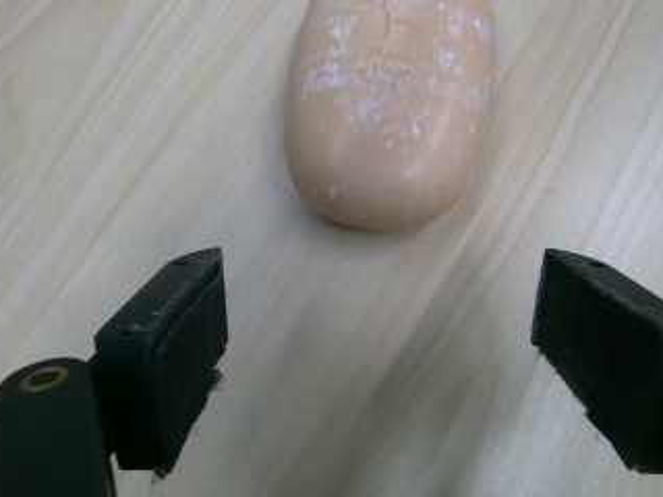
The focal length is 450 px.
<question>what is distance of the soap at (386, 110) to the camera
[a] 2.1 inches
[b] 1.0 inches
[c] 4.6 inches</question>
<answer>[c] 4.6 inches</answer>
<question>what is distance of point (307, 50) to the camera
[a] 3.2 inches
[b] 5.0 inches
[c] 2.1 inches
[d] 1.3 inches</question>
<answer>[b] 5.0 inches</answer>
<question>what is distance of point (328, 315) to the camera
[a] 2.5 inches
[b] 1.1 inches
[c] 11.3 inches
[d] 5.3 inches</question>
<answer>[d] 5.3 inches</answer>
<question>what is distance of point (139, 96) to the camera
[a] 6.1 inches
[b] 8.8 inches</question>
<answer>[a] 6.1 inches</answer>
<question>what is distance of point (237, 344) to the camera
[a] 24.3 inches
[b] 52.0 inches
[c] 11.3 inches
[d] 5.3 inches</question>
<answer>[d] 5.3 inches</answer>
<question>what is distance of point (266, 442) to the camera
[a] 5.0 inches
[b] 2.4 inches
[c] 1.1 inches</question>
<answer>[a] 5.0 inches</answer>
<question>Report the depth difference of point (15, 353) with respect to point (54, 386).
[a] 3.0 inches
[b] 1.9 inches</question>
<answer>[a] 3.0 inches</answer>
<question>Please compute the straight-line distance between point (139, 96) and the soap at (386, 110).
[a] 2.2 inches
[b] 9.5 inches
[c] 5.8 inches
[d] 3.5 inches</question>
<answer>[d] 3.5 inches</answer>
